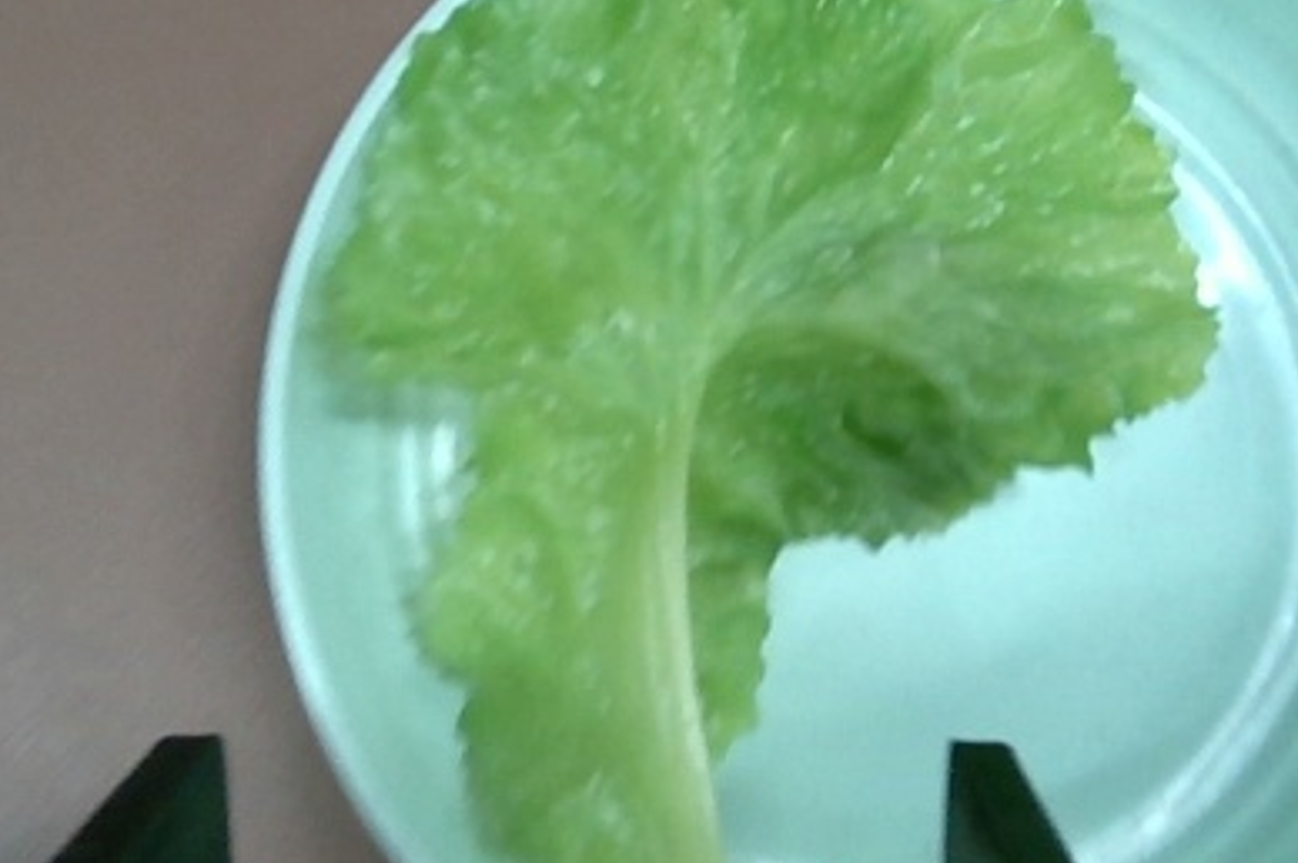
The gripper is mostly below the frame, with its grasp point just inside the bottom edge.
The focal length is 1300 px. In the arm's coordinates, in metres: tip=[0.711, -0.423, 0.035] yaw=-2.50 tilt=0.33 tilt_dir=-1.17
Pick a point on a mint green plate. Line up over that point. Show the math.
Mint green plate: pixel (1262, 643)
Going straight down, the gripper lands at: (583, 805)
Gap right in the picture ~ 0.111 m
Gap up in the picture ~ 0.020 m
Picture right, in the arm's axes = (cos(yaw), sin(yaw)) = (cos(-2.50), sin(-2.50)) = (-0.801, -0.598)
Picture up, in the arm's axes = (-sin(yaw), cos(yaw)) = (0.598, -0.801)
Move = gap right * picture right + gap up * picture up = 0.111 * (-0.801, -0.598) + 0.020 * (0.598, -0.801) = (-0.077, -0.082) m
Goal = tip + move = (0.711, -0.423) + (-0.077, -0.082) = (0.634, -0.505) m
Distance to move = sqrt((-0.077)**2 + (-0.082)**2) = 0.112 m
Lined up before the move (within 0.02 m)? 0.112 >= 0.02, so no
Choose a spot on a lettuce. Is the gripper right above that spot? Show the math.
Lettuce: pixel (771, 235)
Going straight down, the gripper lands at: (583, 805)
Gap right in the picture ~ 0.028 m
Gap up in the picture ~ 0.081 m
Picture right, in the arm's axes = (cos(yaw), sin(yaw)) = (cos(-2.50), sin(-2.50)) = (-0.801, -0.598)
Picture up, in the arm's axes = (-sin(yaw), cos(yaw)) = (0.598, -0.801)
Move = gap right * picture right + gap up * picture up = 0.028 * (-0.801, -0.598) + 0.081 * (0.598, -0.801) = (0.026, -0.082) m
Goal = tip + move = (0.711, -0.423) + (0.026, -0.082) = (0.737, -0.505) m
Distance to move = sqrt(0.026**2 + (-0.082)**2) = 0.086 m
Lined up (within 0.02 m)? 0.086 >= 0.02, so no
